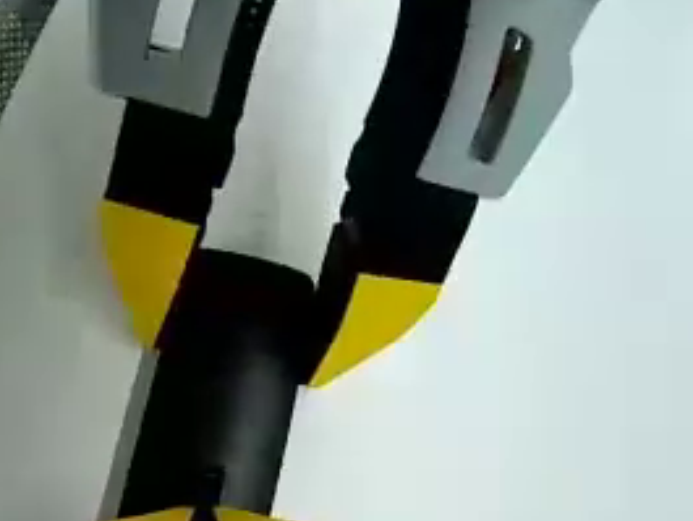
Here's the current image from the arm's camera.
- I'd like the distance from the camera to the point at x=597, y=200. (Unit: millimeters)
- 217 millimeters
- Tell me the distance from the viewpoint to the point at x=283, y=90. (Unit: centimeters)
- 19.0 centimeters
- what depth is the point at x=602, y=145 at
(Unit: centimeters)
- 23.2 centimeters
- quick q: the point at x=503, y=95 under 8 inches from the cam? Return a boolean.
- True
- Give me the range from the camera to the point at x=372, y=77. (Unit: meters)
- 0.204 meters
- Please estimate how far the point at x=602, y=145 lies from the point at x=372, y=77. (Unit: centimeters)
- 11.4 centimeters
